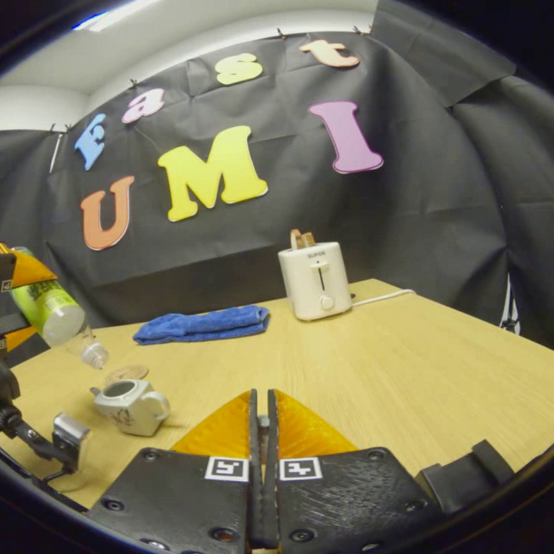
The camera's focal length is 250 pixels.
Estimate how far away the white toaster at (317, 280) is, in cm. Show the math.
Actual size: about 12.8 cm
Edge pixels: (286, 287), (346, 274)
Size in the image = sqrt((346 - 286)^2 + (287 - 274)^2) = 61 px
Depth = focal length * actual size / size in the image = 250 * 12.8 / 61 = 52.5 cm
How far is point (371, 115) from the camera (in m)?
0.552
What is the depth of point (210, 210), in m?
0.759
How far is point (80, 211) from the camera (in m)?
0.878
